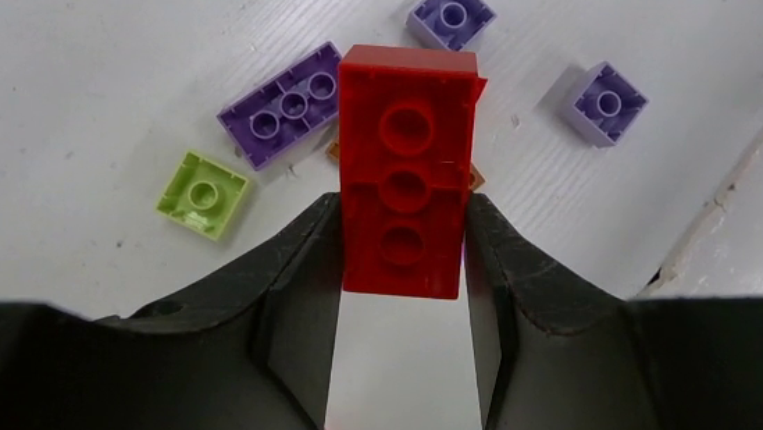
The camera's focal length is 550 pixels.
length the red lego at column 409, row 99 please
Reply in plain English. Measured end to end, the red lego at column 409, row 99 is approximately 6.5cm.
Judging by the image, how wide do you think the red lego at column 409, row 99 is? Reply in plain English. The physical width of the red lego at column 409, row 99 comes out to 3.1cm.
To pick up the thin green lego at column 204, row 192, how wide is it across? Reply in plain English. To fit around the thin green lego at column 204, row 192, the fingers should spread 3.1cm.
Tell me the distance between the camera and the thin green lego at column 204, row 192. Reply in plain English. The z-distance from the camera to the thin green lego at column 204, row 192 is 24.8cm.
